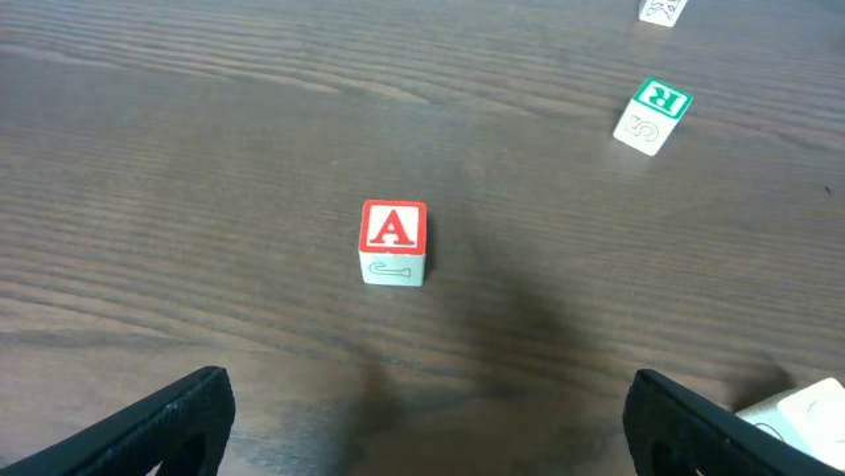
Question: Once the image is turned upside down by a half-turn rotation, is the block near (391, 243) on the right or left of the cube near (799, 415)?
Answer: right

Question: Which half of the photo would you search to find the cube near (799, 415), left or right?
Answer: right

